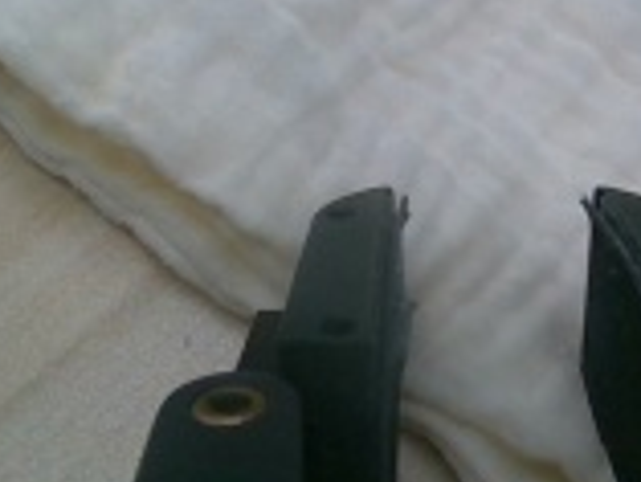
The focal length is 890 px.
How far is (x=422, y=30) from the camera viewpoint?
12.1cm

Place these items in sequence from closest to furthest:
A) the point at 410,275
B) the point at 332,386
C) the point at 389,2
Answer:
the point at 332,386, the point at 410,275, the point at 389,2

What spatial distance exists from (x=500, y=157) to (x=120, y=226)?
0.168 feet

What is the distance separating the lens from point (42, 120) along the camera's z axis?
12.3 centimetres

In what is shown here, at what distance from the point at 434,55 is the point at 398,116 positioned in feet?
0.053

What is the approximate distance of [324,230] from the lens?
89 millimetres

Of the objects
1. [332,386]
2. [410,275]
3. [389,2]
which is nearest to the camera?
[332,386]

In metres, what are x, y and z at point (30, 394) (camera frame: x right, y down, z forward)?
(-0.034, 0.018, 0.110)

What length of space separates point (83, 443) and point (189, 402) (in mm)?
43

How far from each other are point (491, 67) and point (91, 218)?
5.8cm

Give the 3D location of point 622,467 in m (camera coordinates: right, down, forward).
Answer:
(0.029, 0.022, 0.083)

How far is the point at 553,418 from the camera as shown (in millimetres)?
91

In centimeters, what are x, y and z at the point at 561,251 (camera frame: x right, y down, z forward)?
(2.8, 0.1, 10.1)

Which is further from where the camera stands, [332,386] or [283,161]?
[283,161]

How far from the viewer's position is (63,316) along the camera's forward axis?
0.376 ft

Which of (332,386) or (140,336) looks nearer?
(332,386)

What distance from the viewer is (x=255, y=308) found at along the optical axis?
10.1 cm

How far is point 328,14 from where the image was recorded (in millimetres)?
112

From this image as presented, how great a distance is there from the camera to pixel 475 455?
0.310 ft

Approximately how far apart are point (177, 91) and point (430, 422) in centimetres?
4.6

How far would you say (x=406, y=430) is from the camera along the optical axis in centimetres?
9.7

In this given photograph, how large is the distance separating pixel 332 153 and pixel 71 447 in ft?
0.151

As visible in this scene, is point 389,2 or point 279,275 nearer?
point 279,275
